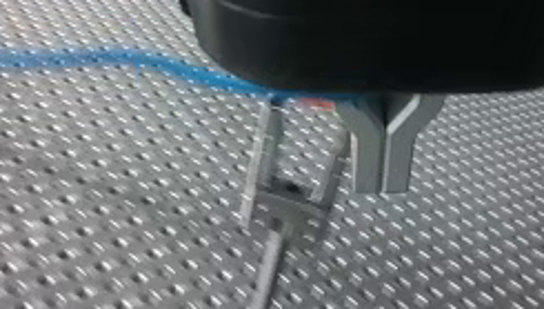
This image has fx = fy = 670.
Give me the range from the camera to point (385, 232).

It's roughly 43.8 cm from the lens.

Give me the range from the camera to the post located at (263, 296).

It's roughly 28.7 cm from the lens.

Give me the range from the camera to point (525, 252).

It's roughly 44.9 cm from the lens.

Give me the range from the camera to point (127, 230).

It's roughly 39.4 cm from the lens.

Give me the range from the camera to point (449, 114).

It's roughly 59.3 cm from the lens.

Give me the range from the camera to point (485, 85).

It's roughly 9.1 cm from the lens.

